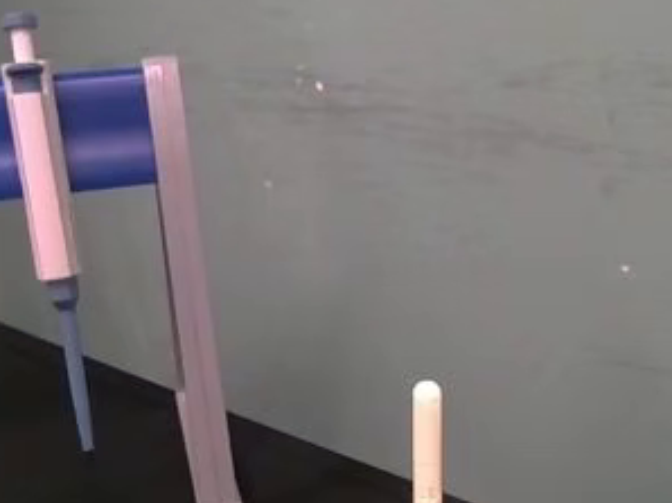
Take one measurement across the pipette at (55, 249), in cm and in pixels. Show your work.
Physical size ≈ 24.6 cm
Edge pixels: (16, 12), (89, 450)
Size in pixels = √((89 − 16)² + (450 − 12)²) = 444 px
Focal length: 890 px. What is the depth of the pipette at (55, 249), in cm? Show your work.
Distance from the camera = focal length × physical size ÷ size in pixels = 890 × 24.6 ÷ 444 = 49.3 cm
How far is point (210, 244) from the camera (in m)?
1.052
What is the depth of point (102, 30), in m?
1.059
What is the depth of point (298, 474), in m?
0.592
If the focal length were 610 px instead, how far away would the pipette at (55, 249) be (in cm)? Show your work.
Distance from the camera = focal length × physical size ÷ size in pixels = 610 × 24.6 ÷ 444 = 33.8 cm
